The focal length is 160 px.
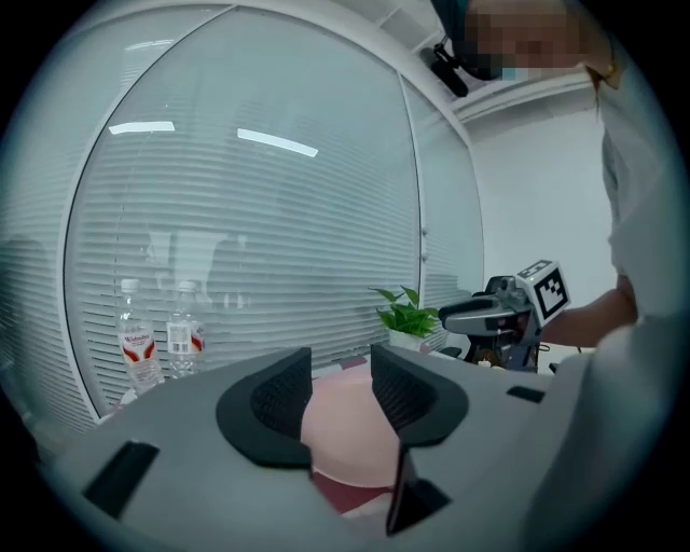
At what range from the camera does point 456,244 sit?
2.774 feet

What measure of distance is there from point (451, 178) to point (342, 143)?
84.2 centimetres

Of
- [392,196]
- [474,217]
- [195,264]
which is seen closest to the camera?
[195,264]

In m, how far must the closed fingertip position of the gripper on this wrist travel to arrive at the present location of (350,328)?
0.38

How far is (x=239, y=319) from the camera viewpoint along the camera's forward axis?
315mm

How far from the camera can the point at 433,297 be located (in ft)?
2.29

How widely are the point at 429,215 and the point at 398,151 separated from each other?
0.31 meters

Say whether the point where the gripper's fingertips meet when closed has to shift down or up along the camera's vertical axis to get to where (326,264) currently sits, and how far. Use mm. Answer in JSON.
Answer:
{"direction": "up", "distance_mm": 73}

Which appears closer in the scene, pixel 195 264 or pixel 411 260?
pixel 195 264

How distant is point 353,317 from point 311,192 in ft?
1.22

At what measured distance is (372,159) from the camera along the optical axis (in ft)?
1.64

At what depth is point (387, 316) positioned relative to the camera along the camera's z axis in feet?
1.49

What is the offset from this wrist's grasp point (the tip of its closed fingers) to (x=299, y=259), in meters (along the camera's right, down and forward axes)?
(-0.117, -0.085, 0.278)

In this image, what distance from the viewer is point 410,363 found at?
6.6cm

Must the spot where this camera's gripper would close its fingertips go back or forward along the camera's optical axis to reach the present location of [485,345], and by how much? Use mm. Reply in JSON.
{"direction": "forward", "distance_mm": 84}

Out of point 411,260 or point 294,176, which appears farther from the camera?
point 411,260

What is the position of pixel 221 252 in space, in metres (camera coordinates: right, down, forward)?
(-0.256, -0.041, 0.293)

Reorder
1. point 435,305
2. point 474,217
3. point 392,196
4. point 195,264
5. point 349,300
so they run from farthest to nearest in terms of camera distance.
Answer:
point 474,217, point 435,305, point 392,196, point 349,300, point 195,264

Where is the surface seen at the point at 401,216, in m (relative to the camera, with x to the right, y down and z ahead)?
(0.219, -0.213, 0.579)

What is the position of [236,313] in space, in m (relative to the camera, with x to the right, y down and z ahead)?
(-0.233, 0.090, 0.312)

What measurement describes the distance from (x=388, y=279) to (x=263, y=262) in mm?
399

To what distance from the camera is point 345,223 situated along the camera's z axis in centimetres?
45.3

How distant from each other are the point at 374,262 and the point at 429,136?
2.994 ft

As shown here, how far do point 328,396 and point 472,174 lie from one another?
6.500 feet

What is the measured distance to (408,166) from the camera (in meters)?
0.61

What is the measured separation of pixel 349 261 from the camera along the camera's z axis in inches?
18.34

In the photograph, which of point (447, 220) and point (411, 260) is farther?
point (447, 220)
